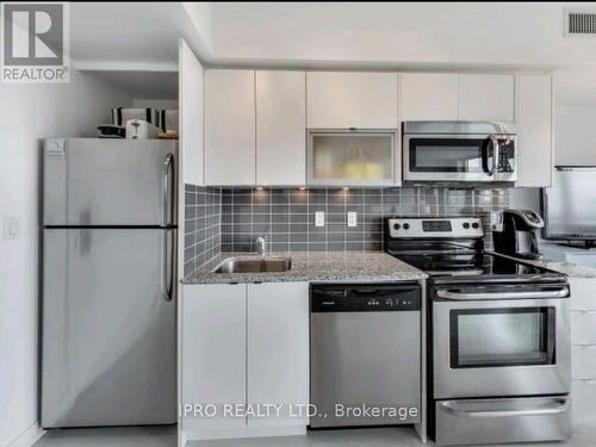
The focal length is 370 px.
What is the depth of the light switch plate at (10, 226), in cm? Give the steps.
Edge pixels: (10, 215), (10, 239)
Physical span ~ 11.7 cm
Span in pixels = 239 - 215 = 24 px
Distance = focal length * physical span / span in pixels = 370 * 11.7 / 24 = 180.4 cm
